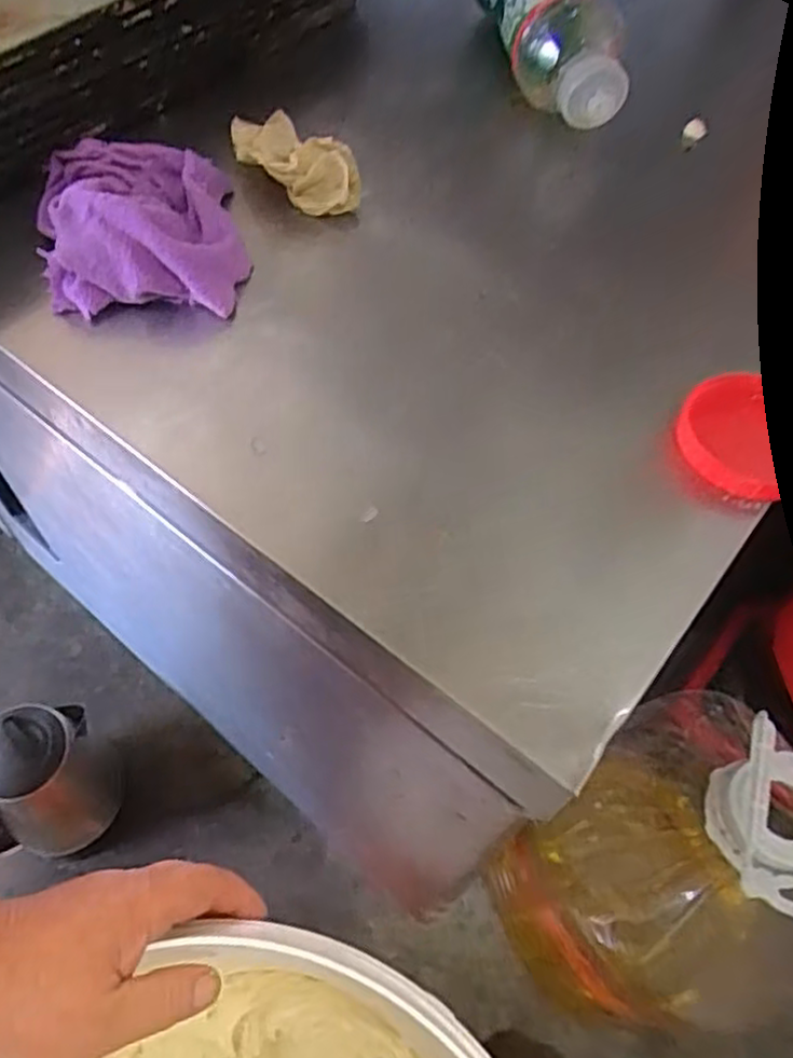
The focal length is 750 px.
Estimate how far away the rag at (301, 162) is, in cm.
48.6
